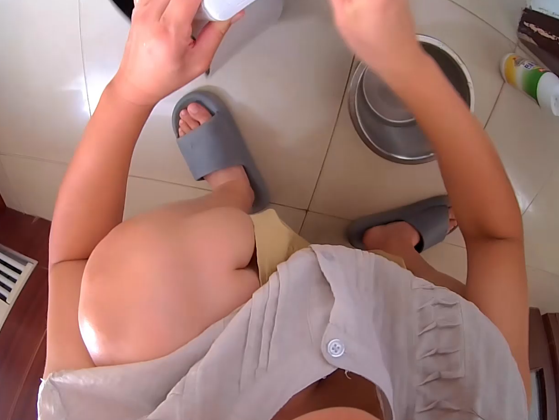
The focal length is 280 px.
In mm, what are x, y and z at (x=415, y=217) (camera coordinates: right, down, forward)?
(286, 13, 537)

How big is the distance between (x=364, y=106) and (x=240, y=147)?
0.746 feet

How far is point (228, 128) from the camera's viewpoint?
46.5 cm

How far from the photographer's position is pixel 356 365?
147 millimetres

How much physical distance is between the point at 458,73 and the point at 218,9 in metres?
0.33

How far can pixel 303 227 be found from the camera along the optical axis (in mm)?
620

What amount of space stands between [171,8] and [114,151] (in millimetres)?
138

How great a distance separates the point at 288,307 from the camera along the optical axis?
17.6cm

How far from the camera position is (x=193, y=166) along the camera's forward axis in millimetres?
472

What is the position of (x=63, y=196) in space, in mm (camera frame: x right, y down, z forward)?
(-216, -16, 221)

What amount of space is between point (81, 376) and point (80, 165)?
189mm

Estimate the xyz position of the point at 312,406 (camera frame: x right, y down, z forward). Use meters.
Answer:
(0.032, 0.159, 0.188)

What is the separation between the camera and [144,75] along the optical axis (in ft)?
0.61

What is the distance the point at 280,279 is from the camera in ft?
0.62

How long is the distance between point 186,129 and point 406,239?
47.0cm

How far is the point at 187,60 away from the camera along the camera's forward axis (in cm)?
19.5

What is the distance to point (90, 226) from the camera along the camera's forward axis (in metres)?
0.23
